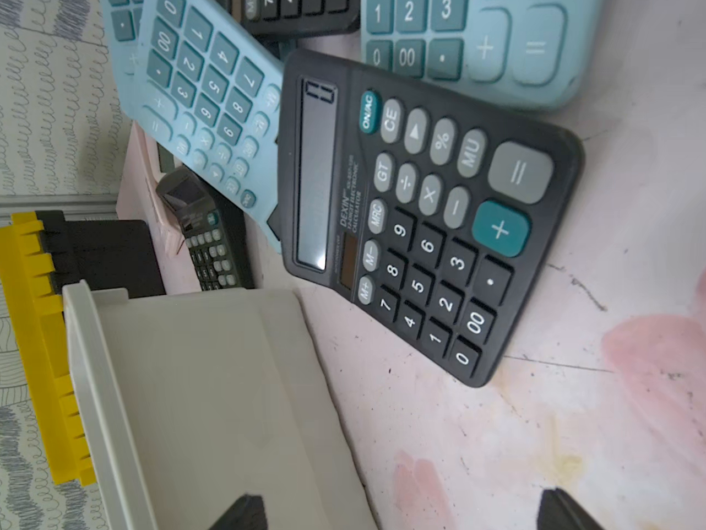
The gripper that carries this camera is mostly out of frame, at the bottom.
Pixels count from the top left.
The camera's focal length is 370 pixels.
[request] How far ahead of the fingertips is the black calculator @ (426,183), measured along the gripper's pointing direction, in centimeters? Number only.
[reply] 10.7
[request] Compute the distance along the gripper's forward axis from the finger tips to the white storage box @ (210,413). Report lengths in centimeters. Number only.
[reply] 12.2
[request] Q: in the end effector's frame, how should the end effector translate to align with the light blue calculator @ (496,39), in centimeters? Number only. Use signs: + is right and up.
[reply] 3.8, 10.9
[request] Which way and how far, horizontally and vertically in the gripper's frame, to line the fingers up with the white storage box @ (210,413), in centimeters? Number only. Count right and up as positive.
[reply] -12.4, -8.1
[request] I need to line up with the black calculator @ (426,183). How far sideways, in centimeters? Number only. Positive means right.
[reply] 1.1
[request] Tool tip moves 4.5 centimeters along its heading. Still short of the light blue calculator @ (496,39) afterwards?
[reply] yes
